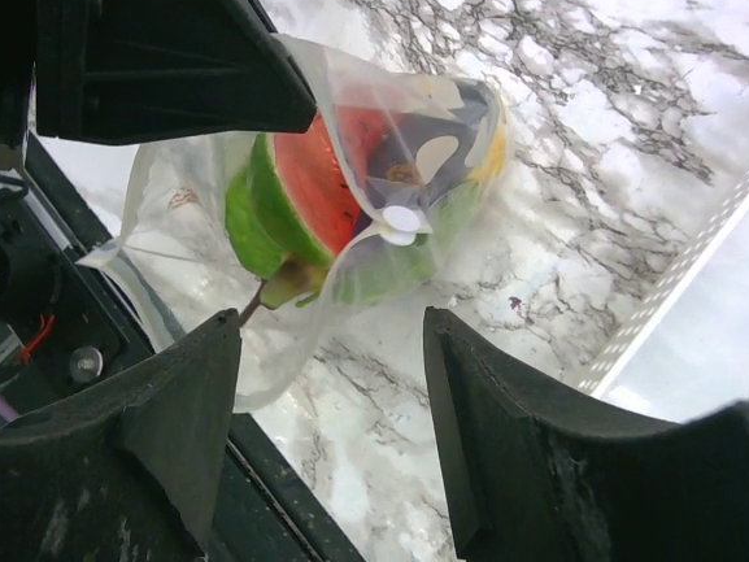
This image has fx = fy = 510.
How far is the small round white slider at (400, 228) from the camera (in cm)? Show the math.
True span ≈ 1.6 cm
Edges: (400, 245), (402, 207)
Span in pixels = √((402 − 400)² + (245 − 207)²) = 38 px
Depth = focal length × true span / span in pixels = 510 × 1.6 / 38 = 21.5 cm
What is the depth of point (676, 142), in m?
0.386
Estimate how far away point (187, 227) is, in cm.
43.6
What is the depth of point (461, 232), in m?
0.393
